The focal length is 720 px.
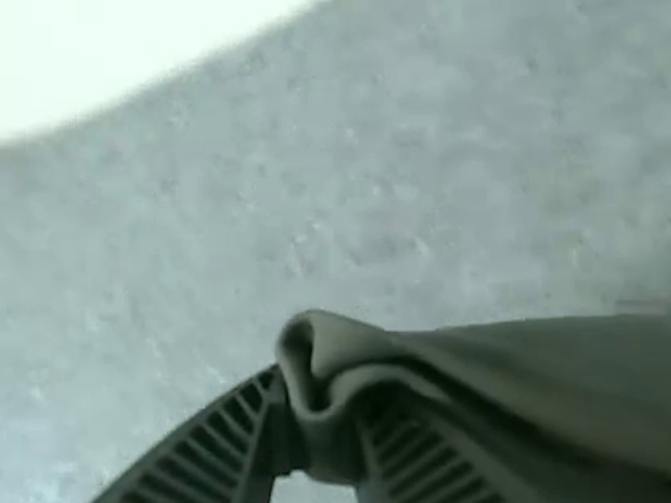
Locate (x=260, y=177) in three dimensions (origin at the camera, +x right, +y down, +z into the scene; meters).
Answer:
(-0.047, -0.046, 0.451)

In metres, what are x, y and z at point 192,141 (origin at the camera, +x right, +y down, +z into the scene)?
(-0.098, -0.076, 0.501)

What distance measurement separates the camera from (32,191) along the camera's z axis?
56.4 centimetres

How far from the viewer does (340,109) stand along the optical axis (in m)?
0.447

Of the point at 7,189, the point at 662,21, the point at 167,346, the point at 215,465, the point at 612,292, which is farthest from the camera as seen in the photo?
the point at 7,189

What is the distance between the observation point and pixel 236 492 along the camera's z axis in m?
0.098

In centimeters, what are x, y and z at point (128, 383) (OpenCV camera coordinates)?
(-11.8, 7.6, 41.7)

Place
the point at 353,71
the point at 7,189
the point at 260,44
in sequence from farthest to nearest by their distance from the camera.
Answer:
the point at 7,189
the point at 260,44
the point at 353,71

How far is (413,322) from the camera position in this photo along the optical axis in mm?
347

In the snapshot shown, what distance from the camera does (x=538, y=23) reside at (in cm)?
40.5

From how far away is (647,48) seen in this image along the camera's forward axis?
1.188ft

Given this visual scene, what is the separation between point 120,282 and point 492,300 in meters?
0.246

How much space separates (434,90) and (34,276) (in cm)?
30.2

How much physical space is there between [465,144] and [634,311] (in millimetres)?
132

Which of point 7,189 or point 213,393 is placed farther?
point 7,189

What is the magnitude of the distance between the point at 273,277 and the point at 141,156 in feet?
0.577

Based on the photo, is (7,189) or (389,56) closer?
(389,56)

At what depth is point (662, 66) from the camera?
13.89 inches

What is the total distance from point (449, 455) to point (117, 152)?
18.84 inches

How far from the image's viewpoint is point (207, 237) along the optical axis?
44.6cm

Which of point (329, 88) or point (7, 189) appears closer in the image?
point (329, 88)

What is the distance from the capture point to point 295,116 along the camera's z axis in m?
0.464

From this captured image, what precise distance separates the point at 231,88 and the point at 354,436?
426mm
